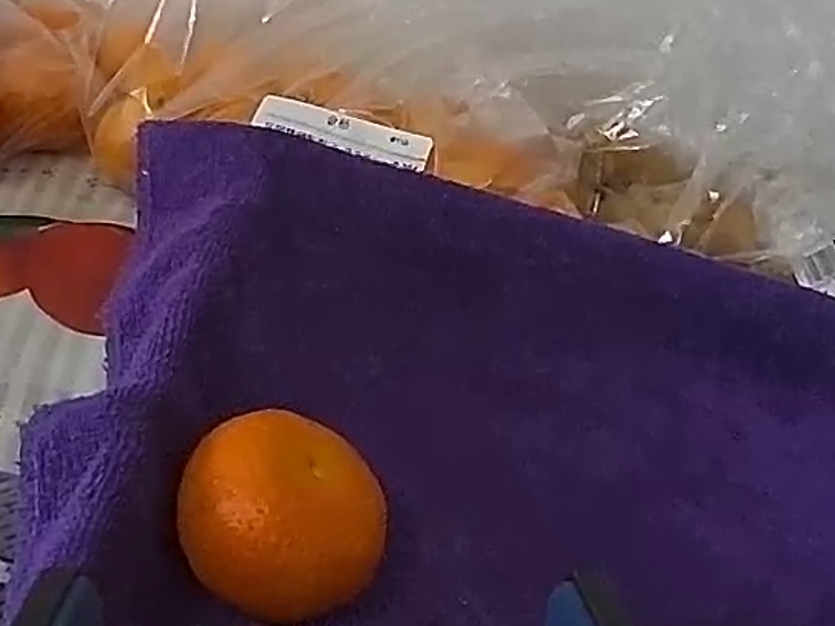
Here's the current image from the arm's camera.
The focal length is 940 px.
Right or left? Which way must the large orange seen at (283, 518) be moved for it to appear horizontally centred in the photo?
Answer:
right
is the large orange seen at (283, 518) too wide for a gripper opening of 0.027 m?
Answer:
yes
